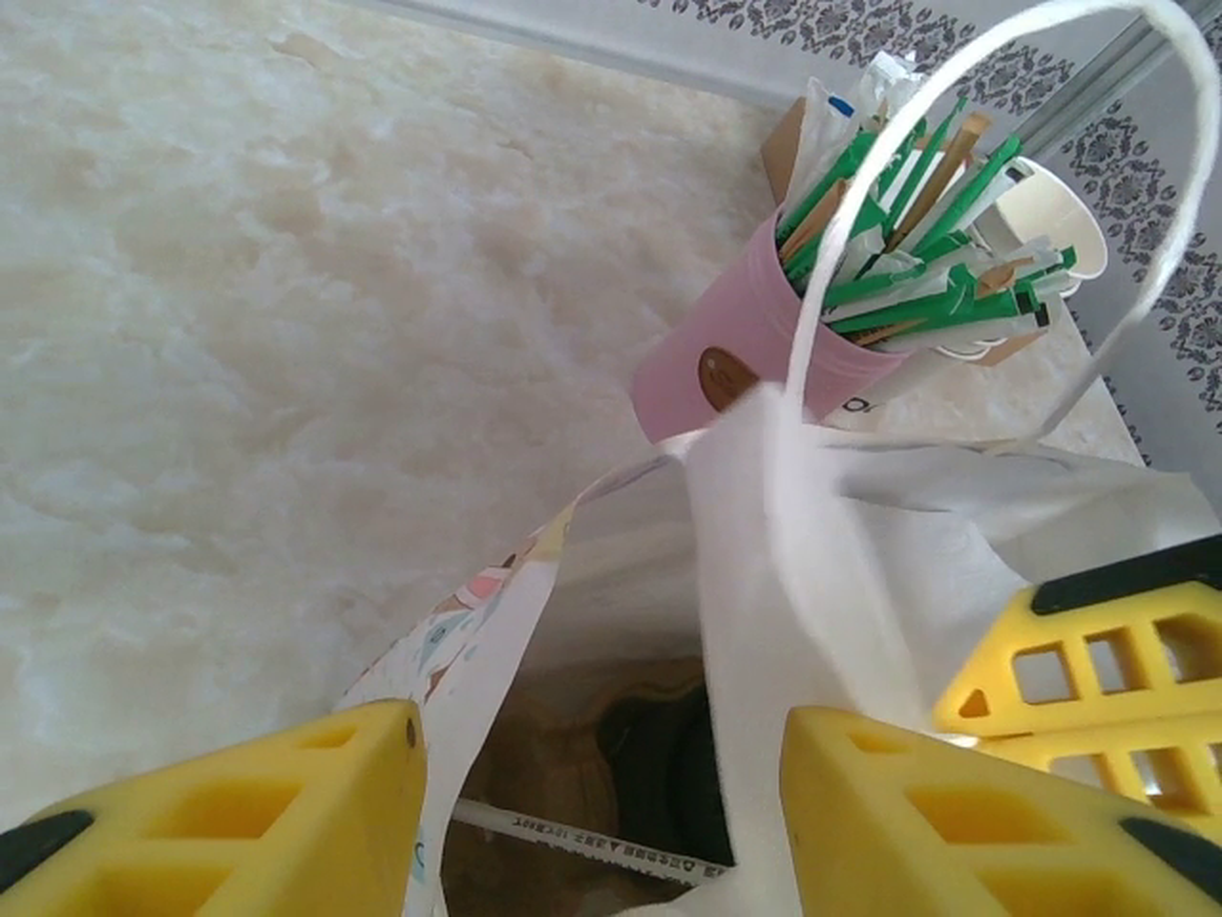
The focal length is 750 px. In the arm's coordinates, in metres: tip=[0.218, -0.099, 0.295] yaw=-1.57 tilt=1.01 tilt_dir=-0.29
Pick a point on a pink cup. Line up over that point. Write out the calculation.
Pink cup: at (732, 342)
Spot straight below the gripper: (329, 825)
Gap right in the image ≈ 0.153 m
Gap up in the image ≈ 0.233 m
Image right, in the arm's axes = (cos(yaw), sin(yaw)) = (cos(-1.57), sin(-1.57)) = (0.001, -1.000)
Image up, in the arm's axes = (-sin(yaw), cos(yaw)) = (1.000, 0.001)
Move = gap right * image right + gap up * image up = 0.153 * (0.001, -1.000) + 0.233 * (1.000, 0.001) = (0.233, -0.153) m
Target = tip + move = (0.218, -0.099) + (0.233, -0.153) = (0.451, -0.252) m
Length of the move = sqrt(0.233^2 + (-0.153)^2) = 0.279 m
Already lined up (within 0.02 m)? 0.279 >= 0.02, so no
